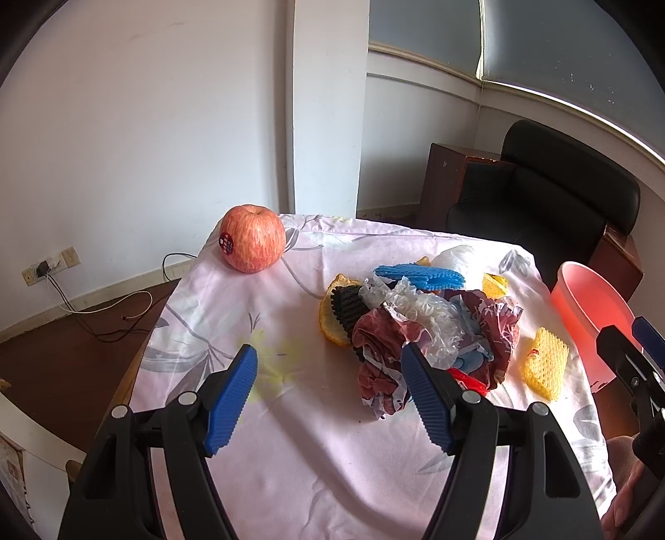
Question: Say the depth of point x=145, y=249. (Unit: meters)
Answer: Estimated at 0.868 meters.

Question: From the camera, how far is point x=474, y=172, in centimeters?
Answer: Point x=474, y=172 sits about 79.2 centimeters away.

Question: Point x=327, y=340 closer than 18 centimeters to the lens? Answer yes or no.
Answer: No

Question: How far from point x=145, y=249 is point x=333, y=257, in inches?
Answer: About 37.6 inches.

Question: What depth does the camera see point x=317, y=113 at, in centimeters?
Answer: Point x=317, y=113 sits about 73.8 centimeters away.

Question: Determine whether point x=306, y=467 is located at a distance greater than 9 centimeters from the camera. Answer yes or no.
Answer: Yes

